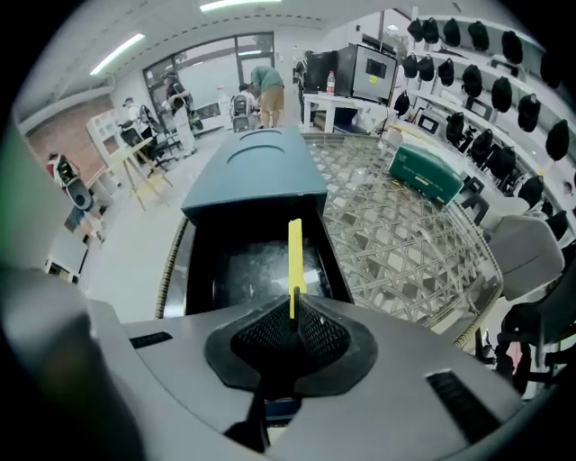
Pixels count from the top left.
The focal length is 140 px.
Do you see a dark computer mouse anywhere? no
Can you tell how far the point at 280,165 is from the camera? 6.0 inches
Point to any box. 260,171
